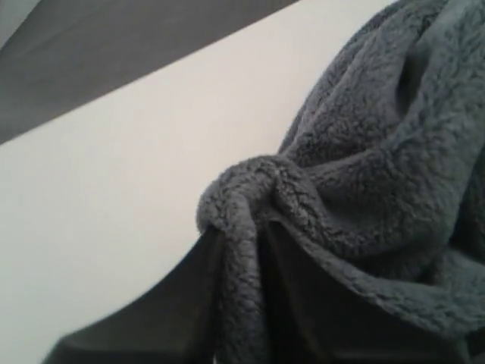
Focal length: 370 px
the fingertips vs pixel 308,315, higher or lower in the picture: higher
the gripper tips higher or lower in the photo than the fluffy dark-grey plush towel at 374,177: lower
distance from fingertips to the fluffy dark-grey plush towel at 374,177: 5 cm
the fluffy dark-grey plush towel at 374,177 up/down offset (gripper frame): 3 cm up
